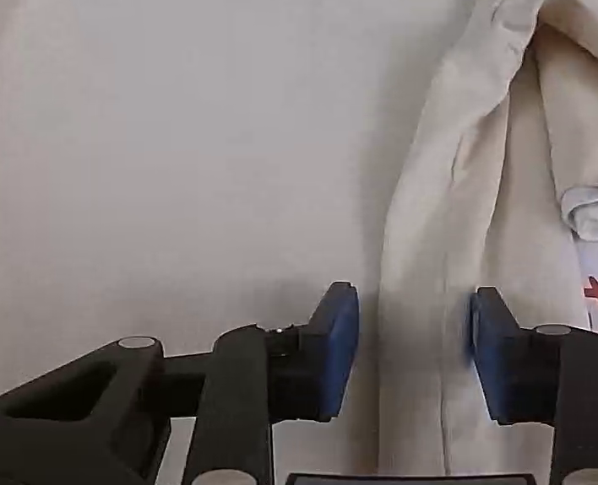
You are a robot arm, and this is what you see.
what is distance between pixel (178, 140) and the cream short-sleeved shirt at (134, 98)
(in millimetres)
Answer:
About 24 mm
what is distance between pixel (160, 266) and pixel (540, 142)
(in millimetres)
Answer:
About 118 mm
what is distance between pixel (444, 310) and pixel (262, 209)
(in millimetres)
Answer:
About 63 mm
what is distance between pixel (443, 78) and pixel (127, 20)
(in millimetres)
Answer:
About 141 mm
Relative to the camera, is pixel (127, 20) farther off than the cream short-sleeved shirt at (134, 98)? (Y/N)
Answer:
Y
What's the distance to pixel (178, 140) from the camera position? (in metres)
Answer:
About 0.20 m
